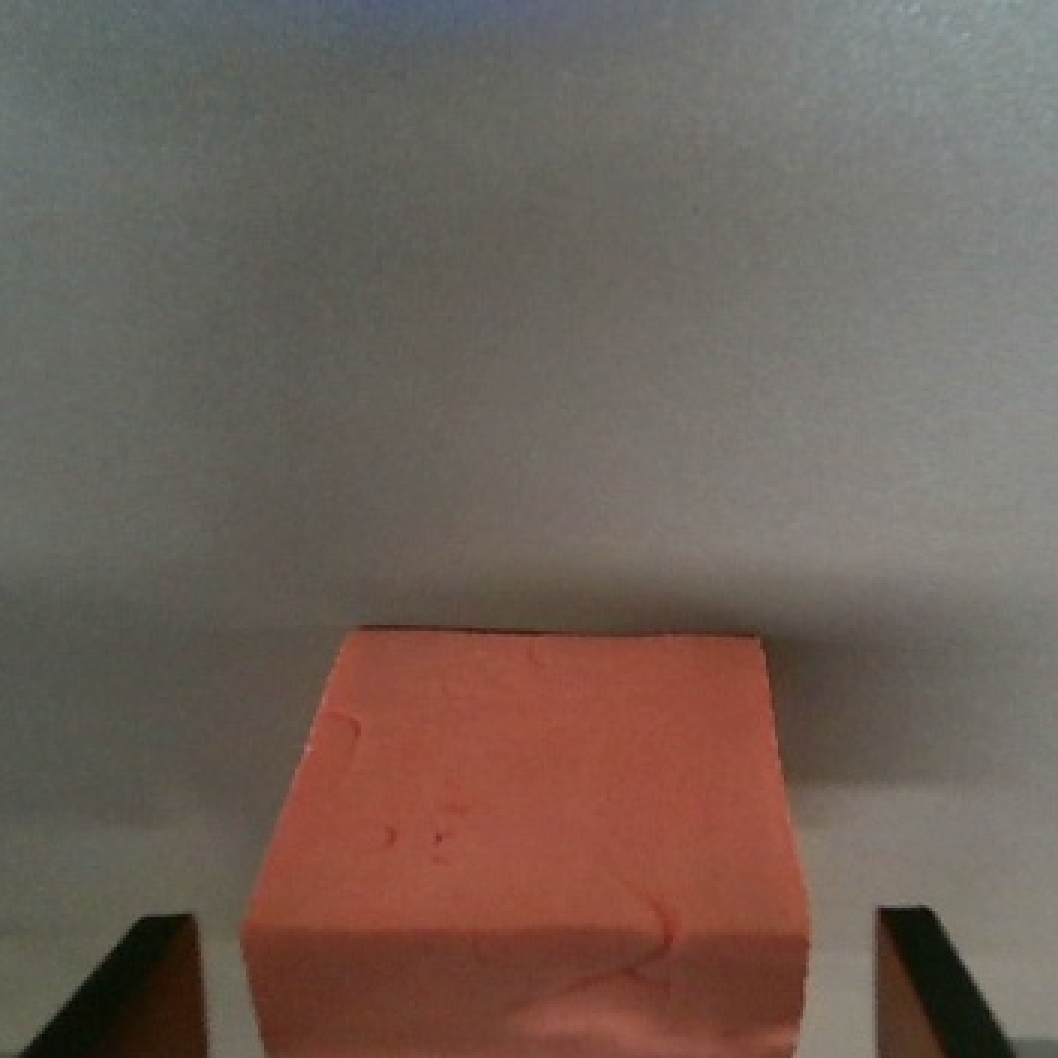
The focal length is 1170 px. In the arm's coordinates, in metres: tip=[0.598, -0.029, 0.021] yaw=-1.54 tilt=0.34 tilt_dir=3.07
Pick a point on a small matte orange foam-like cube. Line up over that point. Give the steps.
Small matte orange foam-like cube: at (527, 933)
Where the gripper would land: (541, 933)
Error right in the picture ~ 0.002 m
Error up in the picture ~ 0.028 m
Picture right, in the arm's axes = (cos(yaw), sin(yaw)) = (cos(-1.54), sin(-1.54)) = (0.031, -1.000)
Picture up, in the arm's axes = (-sin(yaw), cos(yaw)) = (1.000, 0.031)
Move = error right * picture right + error up * picture up = 0.002 * (0.031, -1.000) + 0.028 * (1.000, 0.031) = (0.028, -0.001) m
New position = tip + move = (0.598, -0.029) + (0.028, -0.001) = (0.626, -0.030) m
Distance to move = sqrt(0.028**2 + (-0.001)**2) = 0.028 m
Lined up before the move (within 0.02 m)? 0.028 >= 0.02, so no
